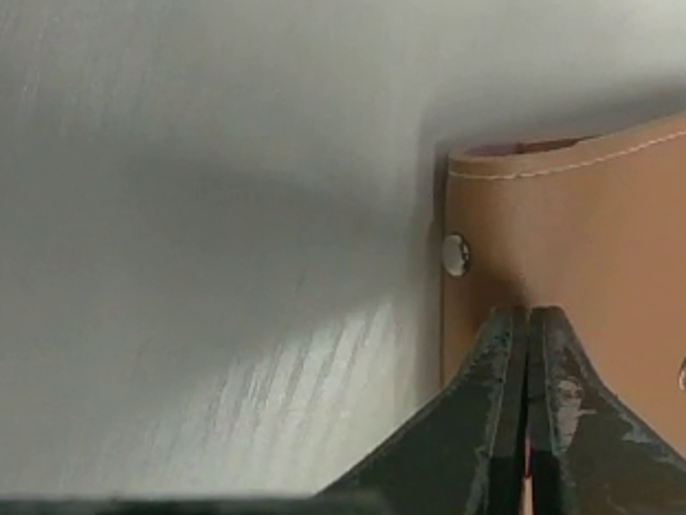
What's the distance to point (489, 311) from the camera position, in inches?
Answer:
It's 6.0 in away.
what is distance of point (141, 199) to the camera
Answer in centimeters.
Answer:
Maybe 12.7 cm.
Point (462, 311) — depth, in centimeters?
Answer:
Depth: 15.3 cm.
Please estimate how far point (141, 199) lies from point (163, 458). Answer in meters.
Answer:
Looks like 0.038 m.
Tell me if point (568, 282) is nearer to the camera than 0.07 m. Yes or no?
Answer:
no
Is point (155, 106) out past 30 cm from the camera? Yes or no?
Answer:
no
